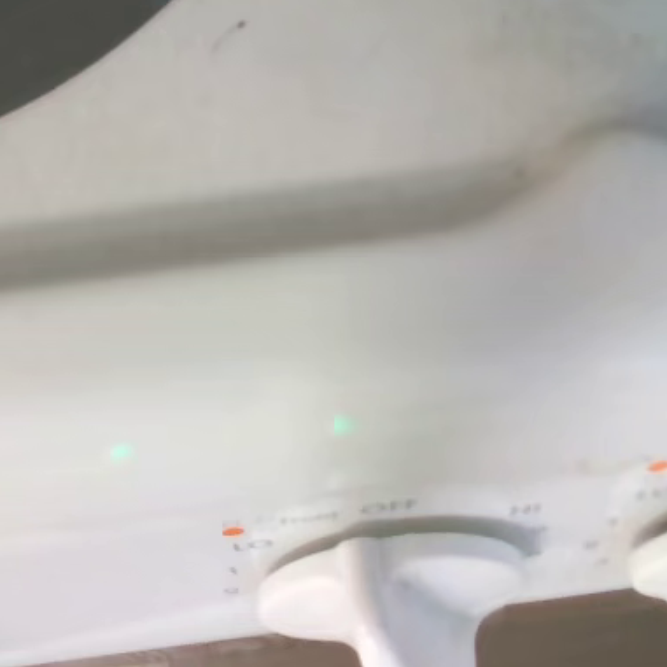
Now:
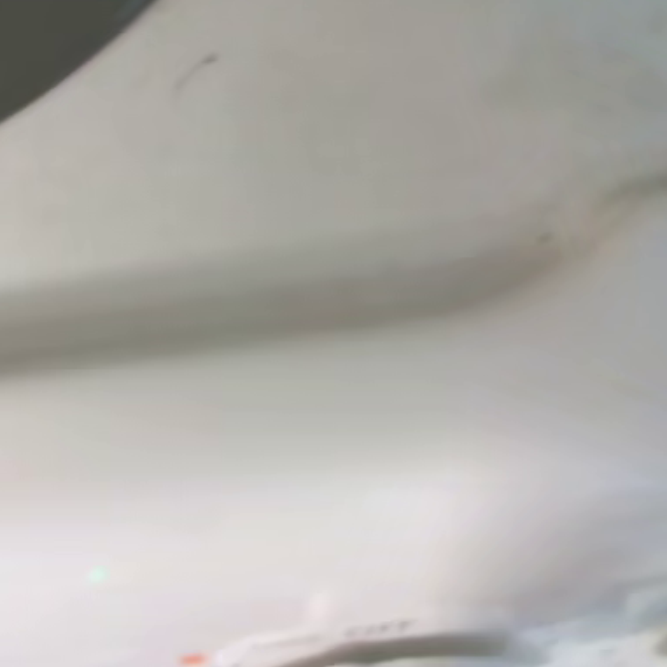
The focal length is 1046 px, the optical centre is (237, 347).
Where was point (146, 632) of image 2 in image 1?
[193, 501]
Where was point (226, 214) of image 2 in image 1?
[257, 154]
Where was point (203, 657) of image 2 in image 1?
[241, 529]
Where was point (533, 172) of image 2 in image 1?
[511, 115]
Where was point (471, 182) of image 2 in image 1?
[460, 125]
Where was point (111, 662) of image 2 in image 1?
[164, 533]
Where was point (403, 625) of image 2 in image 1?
[408, 504]
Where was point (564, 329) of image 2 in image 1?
[532, 241]
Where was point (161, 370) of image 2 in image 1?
[205, 277]
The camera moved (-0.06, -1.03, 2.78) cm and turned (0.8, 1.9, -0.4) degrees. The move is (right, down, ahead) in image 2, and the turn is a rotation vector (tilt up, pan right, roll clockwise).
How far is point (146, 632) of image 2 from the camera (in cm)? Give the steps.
Same point in image 1: (193, 501)
Lens distortion: small
With the camera's turn undone = (193, 501) rotated by (-0.8, -1.9, 0.4) degrees = (157, 516)
Shift in y = 516 − 632 = -116 px
Pixels from centre = 516 − 347 = 169 px
Depth = (focal length × move down − pixels from centre × move ahead) / shift = (1046 × (-1.03) − 169 × 2.78) / (-116) = (-1077.38 − 469.82) / (-116) = -1547.2 / (-116) = 13.3 cm
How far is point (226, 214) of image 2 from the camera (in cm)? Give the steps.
Same point in image 1: (257, 154)
Lens distortion: small
With the camera's turn undone = (257, 154) rotated by (-0.8, -1.9, 0.4) degrees = (224, 169)
Shift in y = 169 − 214 = -45 px
Pixels from centre = 169 − 347 = -178 px
Depth = (focal length × move down − pixels from centre × move ahead) / shift = (1046 × (-1.03) − (-178) × 2.78) / (-45) = (-1077.38 − (-494.84)) / (-45) = -582.54 / (-45) = 12.9 cm
